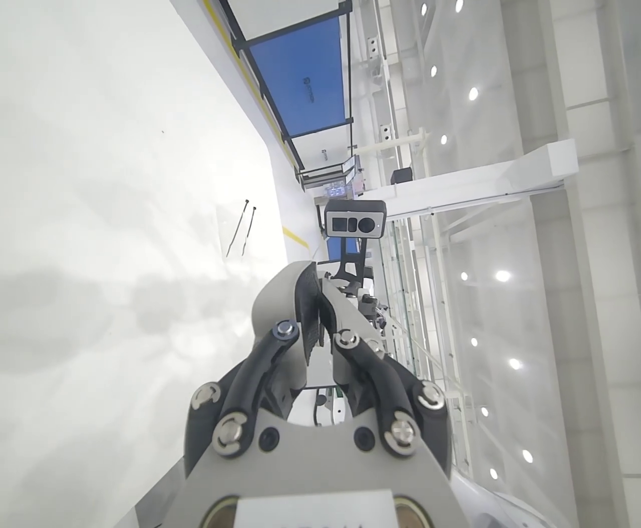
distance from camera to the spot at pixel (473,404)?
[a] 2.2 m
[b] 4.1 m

[b] 4.1 m

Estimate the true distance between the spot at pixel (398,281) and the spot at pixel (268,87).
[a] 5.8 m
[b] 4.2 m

[b] 4.2 m

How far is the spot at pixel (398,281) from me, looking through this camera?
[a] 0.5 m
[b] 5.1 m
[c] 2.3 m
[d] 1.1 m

[b] 5.1 m

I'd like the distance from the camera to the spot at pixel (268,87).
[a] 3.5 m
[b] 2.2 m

[b] 2.2 m

